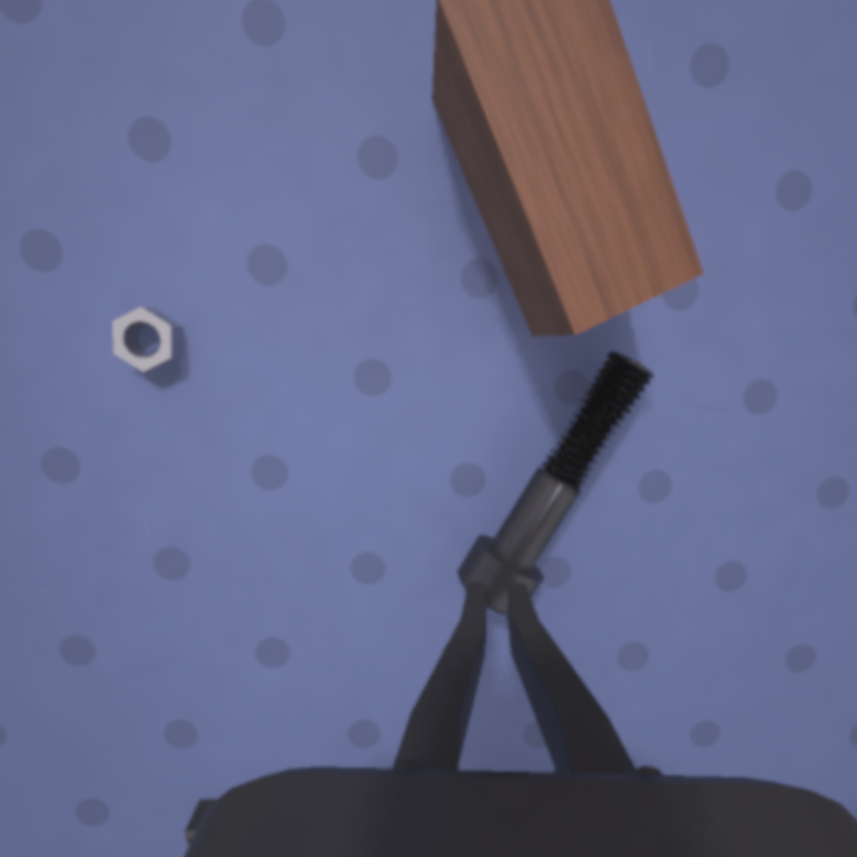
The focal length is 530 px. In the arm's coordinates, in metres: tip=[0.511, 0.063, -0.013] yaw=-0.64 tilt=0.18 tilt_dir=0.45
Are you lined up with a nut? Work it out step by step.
Nut: at (132, 346)
Going straight down, the gripper lands at: (491, 583)
Error right in the image: about -0.107 m
Error up in the image: about 0.069 m
Image right, in the arm's axes = (cos(yaw), sin(yaw)) = (cos(-0.64), sin(-0.64)) = (0.802, -0.597)
Image up, in the arm's axes = (-sin(yaw), cos(yaw)) = (0.597, 0.802)
Move = error right * image right + error up * image up = -0.107 * (0.802, -0.597) + 0.069 * (0.597, 0.802) = (-0.045, 0.119) m
Goal = tip + move = (0.511, 0.063) + (-0.045, 0.119) = (0.466, 0.182) m
Length of the move = sqrt((-0.045)^2 + 0.119^2) = 0.127 m
Lined up (within 0.02 m)? 0.127 >= 0.02, so no
